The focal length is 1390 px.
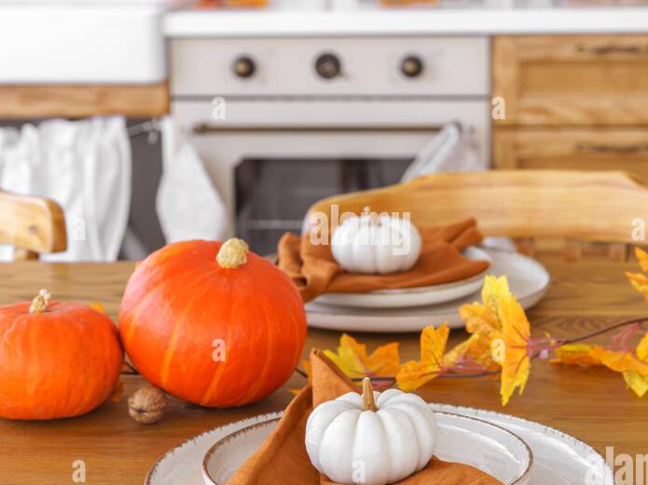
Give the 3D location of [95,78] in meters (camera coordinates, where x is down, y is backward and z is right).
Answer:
(-0.34, -2.88, -0.47)

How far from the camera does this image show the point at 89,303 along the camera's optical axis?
4.20 feet

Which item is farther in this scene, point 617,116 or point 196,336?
point 617,116

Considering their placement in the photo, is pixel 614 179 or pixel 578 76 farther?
pixel 578 76

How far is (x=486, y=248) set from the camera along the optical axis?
140cm

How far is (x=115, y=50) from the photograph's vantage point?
2850 mm

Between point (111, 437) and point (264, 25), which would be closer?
point (111, 437)

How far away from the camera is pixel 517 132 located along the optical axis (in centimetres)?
284

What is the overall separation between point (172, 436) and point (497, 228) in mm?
842

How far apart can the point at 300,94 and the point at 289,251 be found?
1.67 meters

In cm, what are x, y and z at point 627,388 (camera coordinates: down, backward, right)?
(11, -101, 22)

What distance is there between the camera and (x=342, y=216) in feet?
5.00

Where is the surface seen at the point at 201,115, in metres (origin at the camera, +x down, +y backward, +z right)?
(-0.26, -2.90, -0.25)

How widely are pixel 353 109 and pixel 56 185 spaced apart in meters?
0.64

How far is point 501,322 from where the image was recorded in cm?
102

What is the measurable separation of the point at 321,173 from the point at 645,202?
1347mm

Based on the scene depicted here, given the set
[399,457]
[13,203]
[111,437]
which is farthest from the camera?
[13,203]

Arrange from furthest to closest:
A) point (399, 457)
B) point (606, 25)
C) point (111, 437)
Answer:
point (606, 25)
point (111, 437)
point (399, 457)

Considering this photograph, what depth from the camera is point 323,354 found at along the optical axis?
3.43ft

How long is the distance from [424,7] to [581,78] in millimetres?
352

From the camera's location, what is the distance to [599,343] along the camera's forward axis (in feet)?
3.71

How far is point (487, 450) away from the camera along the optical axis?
830 mm

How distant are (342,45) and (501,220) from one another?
1.23 m
